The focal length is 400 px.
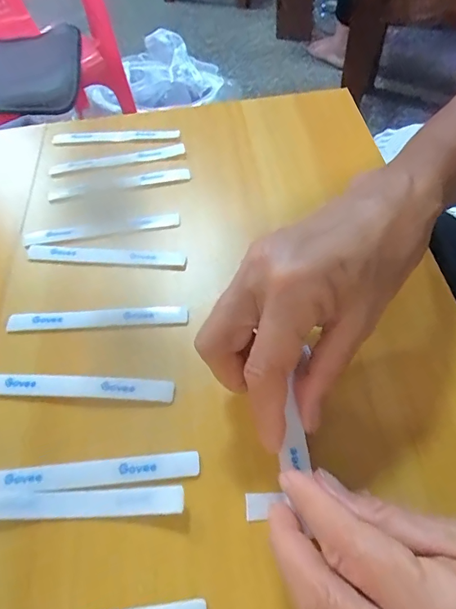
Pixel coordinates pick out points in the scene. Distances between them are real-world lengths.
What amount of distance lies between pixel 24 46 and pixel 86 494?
1.063 metres

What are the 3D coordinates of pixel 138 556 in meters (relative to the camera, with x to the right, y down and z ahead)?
(-0.043, 0.121, 0.193)

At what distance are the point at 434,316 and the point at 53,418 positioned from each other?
23.6 centimetres

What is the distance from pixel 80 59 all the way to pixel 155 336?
0.896 meters

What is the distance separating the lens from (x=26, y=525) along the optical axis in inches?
8.01

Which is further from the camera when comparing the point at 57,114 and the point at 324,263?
the point at 57,114

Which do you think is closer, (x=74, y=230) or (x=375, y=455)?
(x=375, y=455)

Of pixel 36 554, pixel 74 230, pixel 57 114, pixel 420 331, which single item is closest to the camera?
pixel 36 554

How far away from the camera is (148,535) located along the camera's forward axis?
0.650ft

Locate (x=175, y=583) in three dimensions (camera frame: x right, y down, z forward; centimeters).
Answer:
(-2.4, 12.9, 18.6)

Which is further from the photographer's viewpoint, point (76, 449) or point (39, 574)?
point (76, 449)

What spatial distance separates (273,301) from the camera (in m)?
0.174

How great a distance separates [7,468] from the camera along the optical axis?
8.59 inches

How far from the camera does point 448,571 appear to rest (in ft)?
0.431

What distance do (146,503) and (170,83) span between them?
122.1 cm

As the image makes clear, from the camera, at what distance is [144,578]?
0.188 metres

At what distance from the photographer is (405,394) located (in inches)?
9.12

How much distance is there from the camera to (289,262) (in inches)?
6.88

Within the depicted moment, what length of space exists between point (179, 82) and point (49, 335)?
3.490 feet

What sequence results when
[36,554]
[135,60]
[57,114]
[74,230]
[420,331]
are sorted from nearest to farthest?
[36,554] → [420,331] → [74,230] → [57,114] → [135,60]

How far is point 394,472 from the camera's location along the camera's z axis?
210 millimetres

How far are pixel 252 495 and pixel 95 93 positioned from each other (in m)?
1.178

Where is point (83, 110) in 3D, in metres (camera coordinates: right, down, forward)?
(-0.407, -0.547, 1.137)
